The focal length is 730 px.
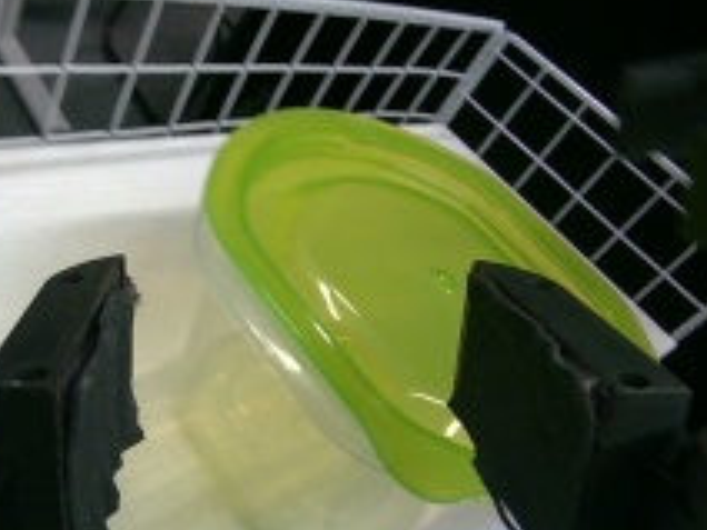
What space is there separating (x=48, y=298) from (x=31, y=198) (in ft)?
0.40

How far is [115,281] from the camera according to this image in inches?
3.68

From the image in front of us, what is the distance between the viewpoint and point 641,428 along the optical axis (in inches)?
3.13

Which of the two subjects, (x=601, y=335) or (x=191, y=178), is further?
(x=191, y=178)

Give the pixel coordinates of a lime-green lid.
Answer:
[358,258]

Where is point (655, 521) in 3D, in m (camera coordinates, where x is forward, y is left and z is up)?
(0.081, -0.031, -0.027)

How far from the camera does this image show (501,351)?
0.320ft

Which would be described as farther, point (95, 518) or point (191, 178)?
point (191, 178)

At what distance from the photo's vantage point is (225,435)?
177mm

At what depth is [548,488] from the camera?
0.287 feet

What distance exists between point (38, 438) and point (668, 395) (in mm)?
64

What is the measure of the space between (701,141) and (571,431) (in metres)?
0.10

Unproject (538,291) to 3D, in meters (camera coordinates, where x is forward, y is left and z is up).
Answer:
(0.099, -0.023, -0.004)

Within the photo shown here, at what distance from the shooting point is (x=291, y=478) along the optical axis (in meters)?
0.17

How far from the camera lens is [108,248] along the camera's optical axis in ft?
0.65

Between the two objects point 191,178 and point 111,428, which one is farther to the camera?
point 191,178

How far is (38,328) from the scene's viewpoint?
3.06 inches
